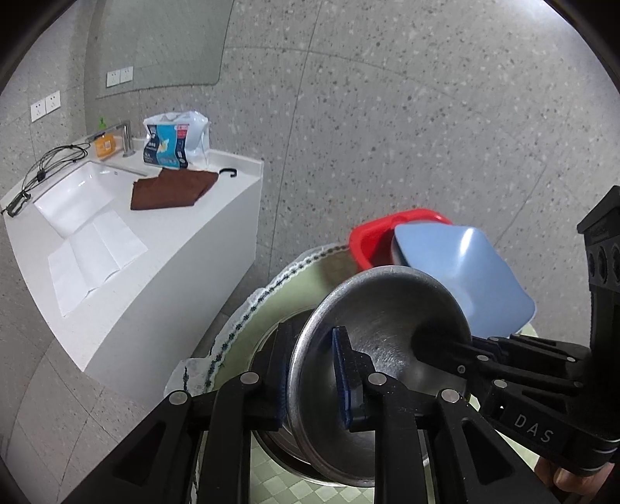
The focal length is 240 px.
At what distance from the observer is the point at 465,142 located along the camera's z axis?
41.6cm

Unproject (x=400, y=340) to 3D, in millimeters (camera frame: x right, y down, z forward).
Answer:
(53, 42, 145)

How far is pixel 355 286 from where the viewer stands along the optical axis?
0.115 m

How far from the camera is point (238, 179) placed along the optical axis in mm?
616

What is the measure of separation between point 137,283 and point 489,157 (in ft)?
2.487

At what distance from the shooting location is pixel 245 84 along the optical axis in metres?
0.467

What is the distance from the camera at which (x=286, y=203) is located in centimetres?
69.4

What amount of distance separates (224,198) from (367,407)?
22.84 inches

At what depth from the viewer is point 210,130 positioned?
22.86 inches

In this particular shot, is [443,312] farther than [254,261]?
No

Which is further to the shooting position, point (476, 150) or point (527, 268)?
point (527, 268)

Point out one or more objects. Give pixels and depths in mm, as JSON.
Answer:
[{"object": "white sink counter", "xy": [174, 236], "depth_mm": 448}, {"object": "blue-and-white bag", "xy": [174, 139], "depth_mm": 525}, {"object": "red tub", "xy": [372, 233], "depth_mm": 304}, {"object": "brown cloth", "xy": [171, 189], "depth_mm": 511}]

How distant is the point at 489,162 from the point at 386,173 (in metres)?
0.255

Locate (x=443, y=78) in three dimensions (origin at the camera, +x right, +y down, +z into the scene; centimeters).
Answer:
(25.8, -39.1, 33.6)

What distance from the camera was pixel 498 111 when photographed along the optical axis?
333 mm

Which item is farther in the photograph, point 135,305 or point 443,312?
point 135,305

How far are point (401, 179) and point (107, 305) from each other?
66.6 centimetres

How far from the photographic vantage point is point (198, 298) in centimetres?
57.7
